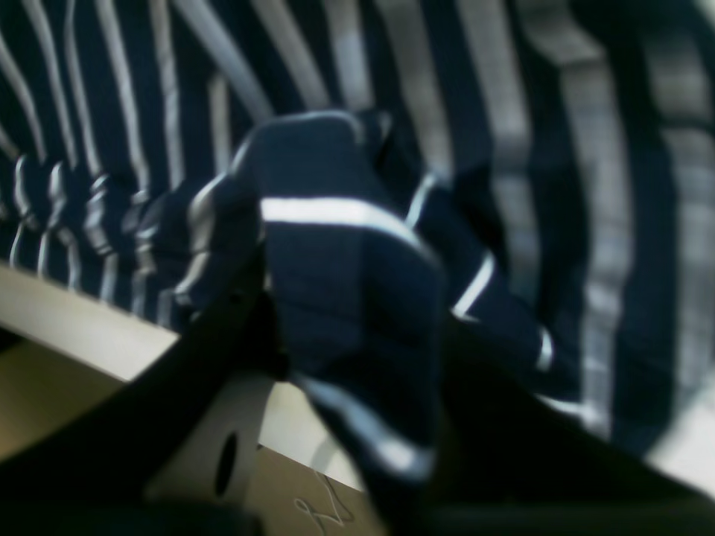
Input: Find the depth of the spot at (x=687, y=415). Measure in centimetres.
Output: About 16.0 cm.
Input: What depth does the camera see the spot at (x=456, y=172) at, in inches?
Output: About 5.6 in.
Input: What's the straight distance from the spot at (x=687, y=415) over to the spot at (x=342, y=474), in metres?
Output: About 0.169 m.
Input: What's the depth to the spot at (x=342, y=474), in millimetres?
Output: About 241 mm.
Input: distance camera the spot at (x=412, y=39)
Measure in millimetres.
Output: About 140 mm.
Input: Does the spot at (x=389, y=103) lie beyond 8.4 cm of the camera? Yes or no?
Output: Yes.
